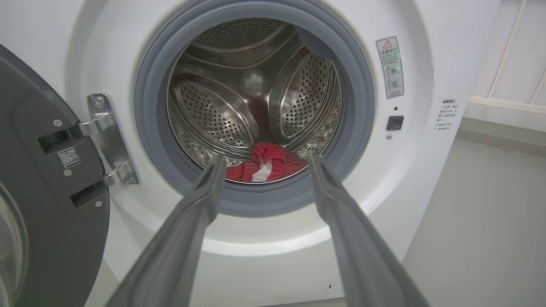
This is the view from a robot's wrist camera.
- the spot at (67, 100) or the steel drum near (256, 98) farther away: The steel drum near (256, 98).
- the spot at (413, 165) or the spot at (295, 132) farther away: The spot at (295, 132).
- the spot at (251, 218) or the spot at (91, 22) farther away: The spot at (251, 218).
